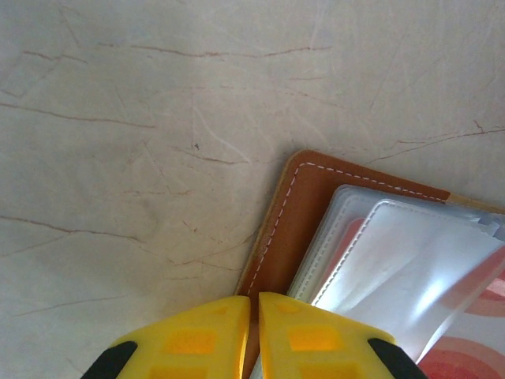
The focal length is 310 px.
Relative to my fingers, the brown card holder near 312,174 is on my right.
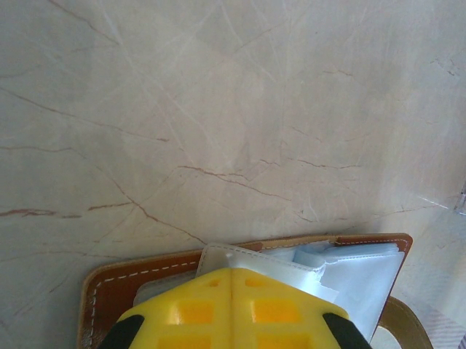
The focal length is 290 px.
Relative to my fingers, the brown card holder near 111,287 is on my left.
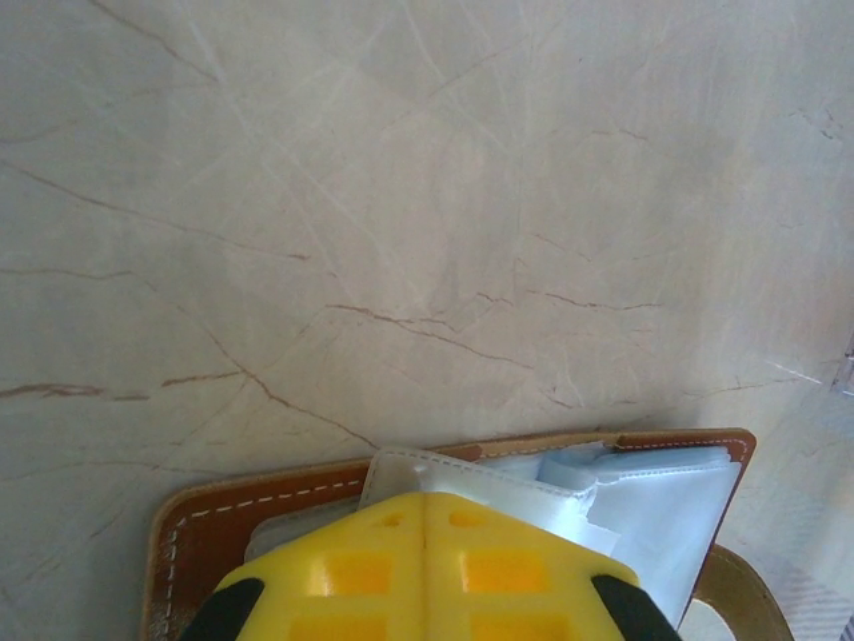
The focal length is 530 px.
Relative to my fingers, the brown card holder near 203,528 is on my left.
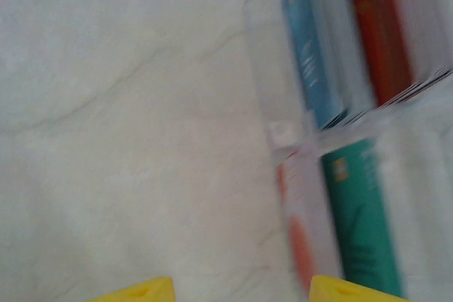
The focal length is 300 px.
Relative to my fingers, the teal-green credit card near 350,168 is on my right.
